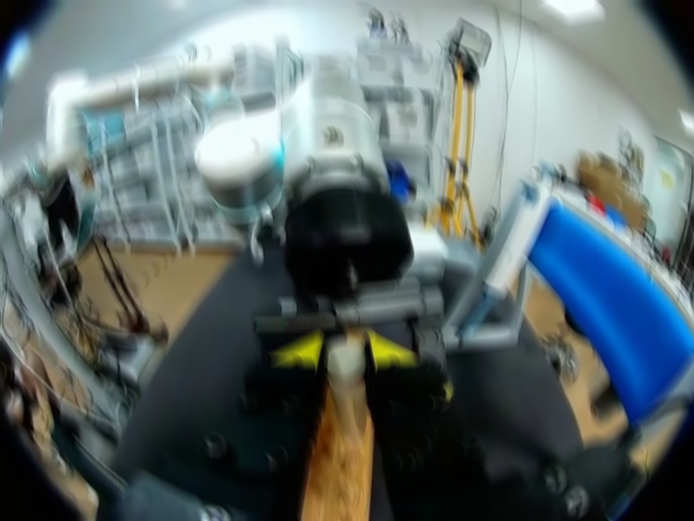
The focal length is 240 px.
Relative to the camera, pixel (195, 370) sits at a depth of 31 cm.
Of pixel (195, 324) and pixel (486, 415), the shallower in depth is pixel (486, 415).
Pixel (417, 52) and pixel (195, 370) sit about 253 cm from each other.
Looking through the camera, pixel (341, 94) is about 20 cm away.
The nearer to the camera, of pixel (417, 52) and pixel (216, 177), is pixel (216, 177).
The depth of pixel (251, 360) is 34 cm.
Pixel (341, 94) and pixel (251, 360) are 39 cm apart.
